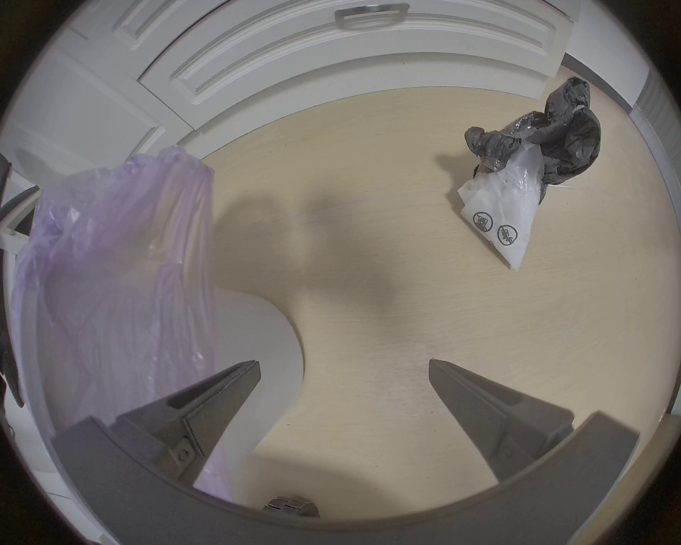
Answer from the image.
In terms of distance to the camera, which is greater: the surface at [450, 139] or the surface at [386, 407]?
The surface at [450, 139]

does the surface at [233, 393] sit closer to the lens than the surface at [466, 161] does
Yep

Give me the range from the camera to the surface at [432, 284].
20.1 centimeters

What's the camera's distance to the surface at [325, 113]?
28.9 centimeters

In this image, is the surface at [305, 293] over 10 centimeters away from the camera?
Yep

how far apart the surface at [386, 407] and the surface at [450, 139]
38.9 centimeters

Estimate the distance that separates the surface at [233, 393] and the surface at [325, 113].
42.9 centimeters

